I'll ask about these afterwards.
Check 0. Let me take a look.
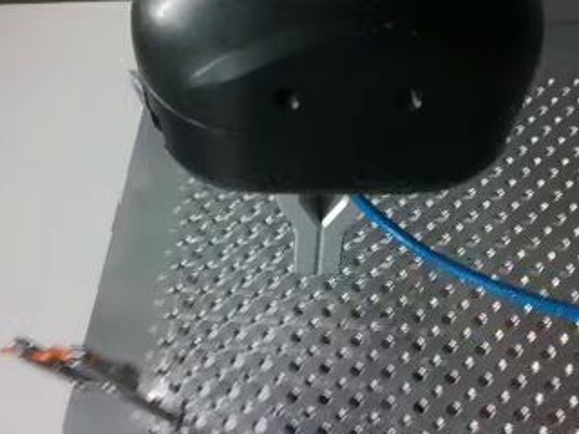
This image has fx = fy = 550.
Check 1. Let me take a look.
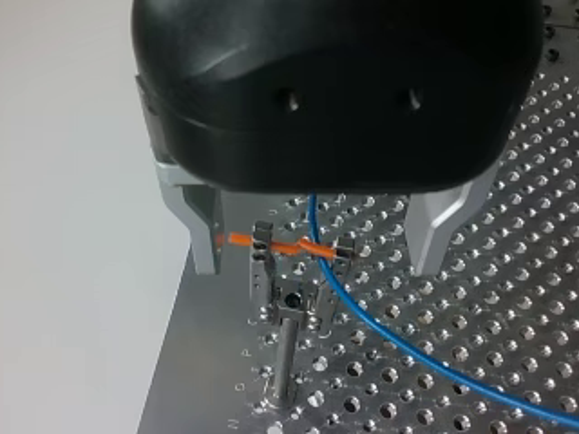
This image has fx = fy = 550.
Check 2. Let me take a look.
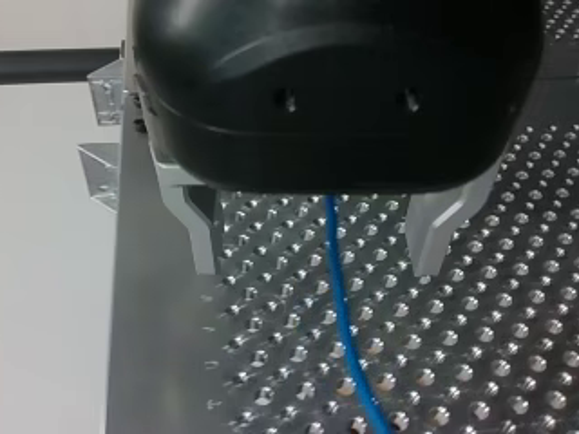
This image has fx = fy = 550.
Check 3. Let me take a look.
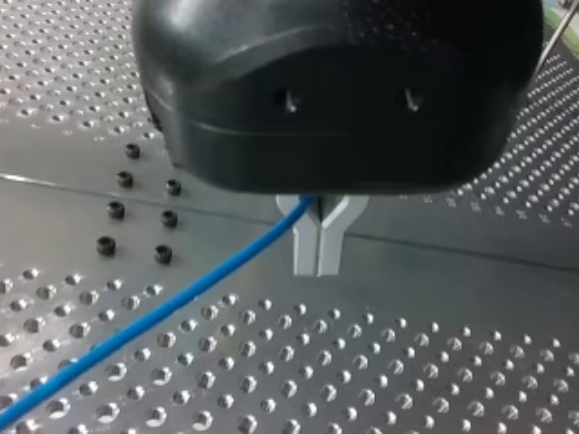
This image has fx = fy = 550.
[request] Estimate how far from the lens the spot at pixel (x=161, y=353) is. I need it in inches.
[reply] 10.1in
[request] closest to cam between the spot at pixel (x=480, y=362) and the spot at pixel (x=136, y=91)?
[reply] the spot at pixel (x=480, y=362)
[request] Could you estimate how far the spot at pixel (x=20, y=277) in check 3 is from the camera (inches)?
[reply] 10.6in
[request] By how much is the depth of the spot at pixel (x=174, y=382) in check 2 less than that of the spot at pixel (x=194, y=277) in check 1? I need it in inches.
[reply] 3.2in
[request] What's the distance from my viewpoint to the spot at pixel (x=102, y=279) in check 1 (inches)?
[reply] 13.5in
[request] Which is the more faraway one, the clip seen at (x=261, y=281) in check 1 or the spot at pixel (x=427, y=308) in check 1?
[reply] the spot at pixel (x=427, y=308) in check 1
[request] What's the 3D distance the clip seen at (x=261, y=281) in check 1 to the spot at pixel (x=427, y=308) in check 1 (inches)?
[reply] 7.1in
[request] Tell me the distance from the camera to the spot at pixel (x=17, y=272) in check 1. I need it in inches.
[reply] 13.6in
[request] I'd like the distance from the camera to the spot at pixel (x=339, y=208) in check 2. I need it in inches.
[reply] 13.8in
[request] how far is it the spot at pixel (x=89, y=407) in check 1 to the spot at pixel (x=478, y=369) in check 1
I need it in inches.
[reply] 8.7in
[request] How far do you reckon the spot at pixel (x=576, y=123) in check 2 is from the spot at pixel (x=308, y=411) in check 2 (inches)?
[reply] 12.9in
